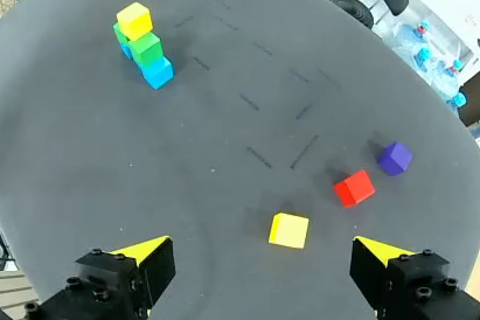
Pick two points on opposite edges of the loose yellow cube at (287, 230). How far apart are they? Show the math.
Physical size ~ 3.2 cm
Opposite edges: (285, 247), (291, 214)
Size in the image = sqrt((291 - 285)**2 + (247 - 214)**2) = 34 px
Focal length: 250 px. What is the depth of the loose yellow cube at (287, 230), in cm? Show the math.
Depth = focal length * physical size / size in the image = 250 * 3.2 / 34 = 23.5 cm
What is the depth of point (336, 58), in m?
0.360
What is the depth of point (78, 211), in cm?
21.7
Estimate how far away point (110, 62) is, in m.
0.284
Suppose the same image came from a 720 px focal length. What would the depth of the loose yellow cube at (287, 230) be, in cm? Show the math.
Depth = focal length * physical size / size in the image = 720 * 3.2 / 34 = 67.8 cm
